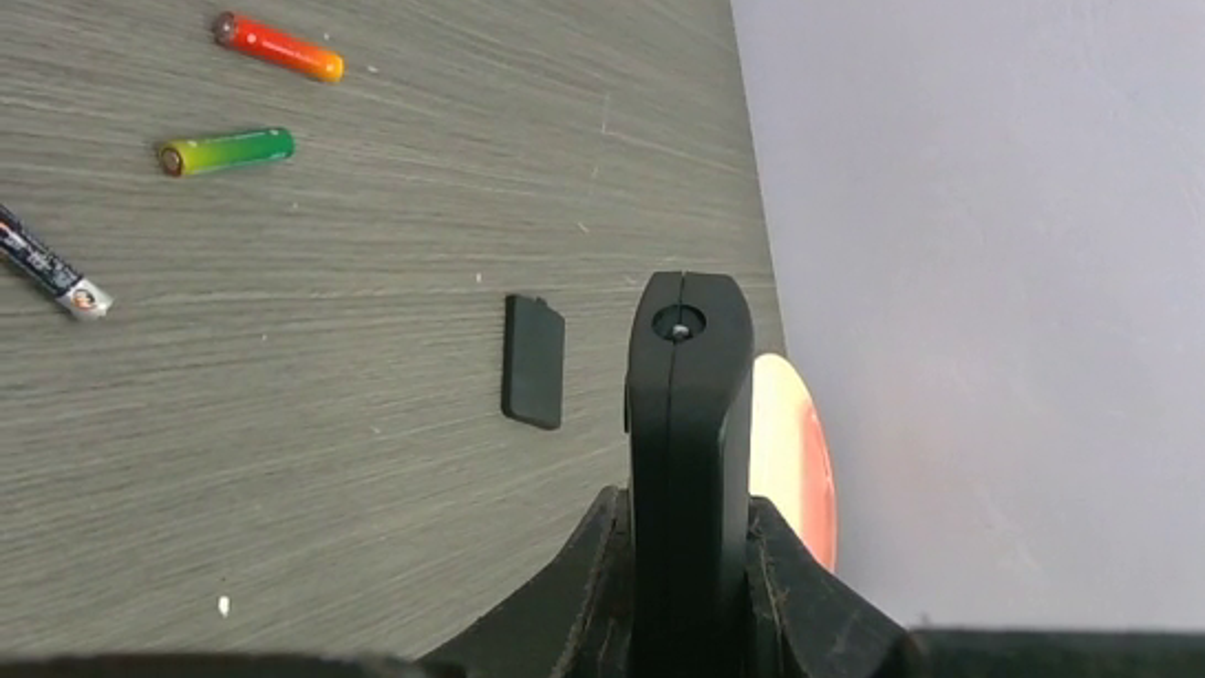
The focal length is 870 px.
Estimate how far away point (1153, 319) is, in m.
0.64
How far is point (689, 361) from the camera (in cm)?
9.5
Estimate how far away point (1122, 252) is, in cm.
64.4
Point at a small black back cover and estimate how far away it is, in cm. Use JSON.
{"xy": [532, 380], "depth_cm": 39.3}
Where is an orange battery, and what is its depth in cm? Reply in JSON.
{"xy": [237, 34], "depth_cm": 27.0}
